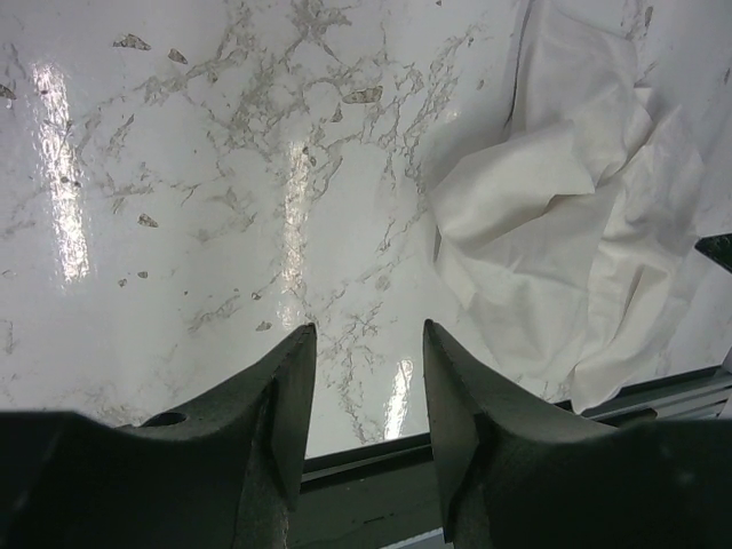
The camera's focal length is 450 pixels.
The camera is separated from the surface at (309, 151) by 277 mm.
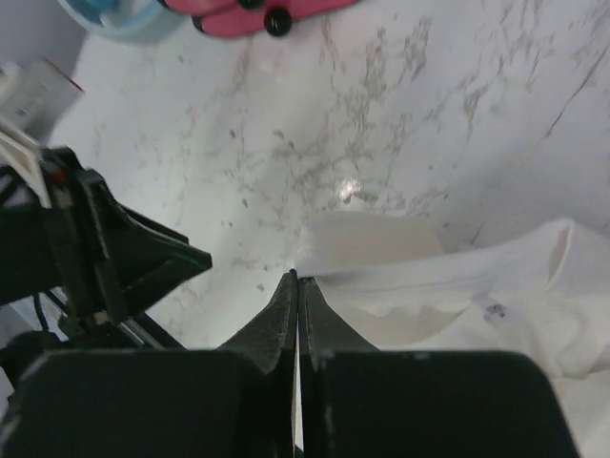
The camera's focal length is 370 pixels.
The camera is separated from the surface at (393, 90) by 385 mm.
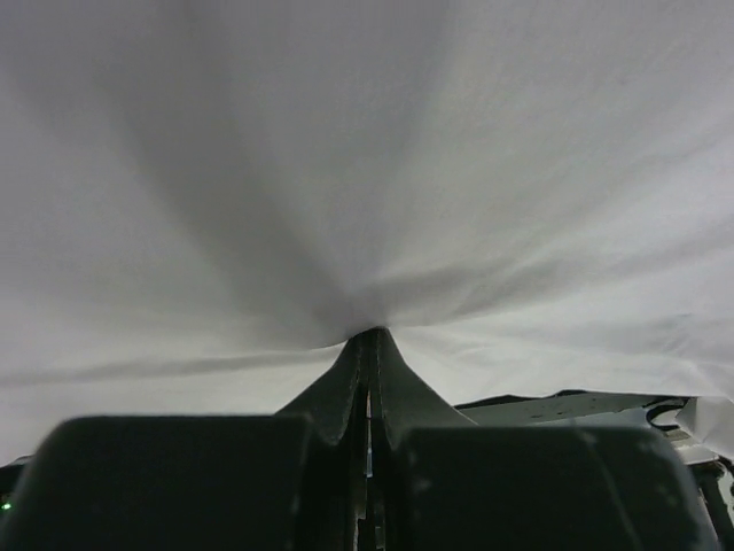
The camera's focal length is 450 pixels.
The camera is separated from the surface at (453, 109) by 75 mm.
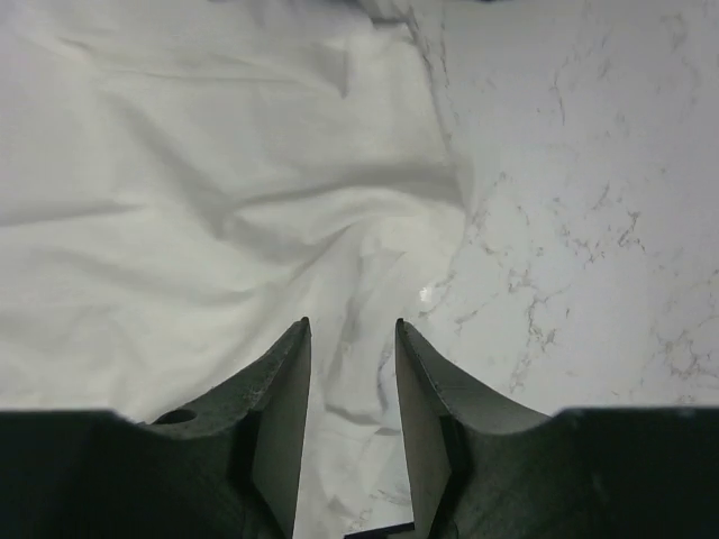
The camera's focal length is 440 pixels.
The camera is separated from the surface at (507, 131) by 256 mm.
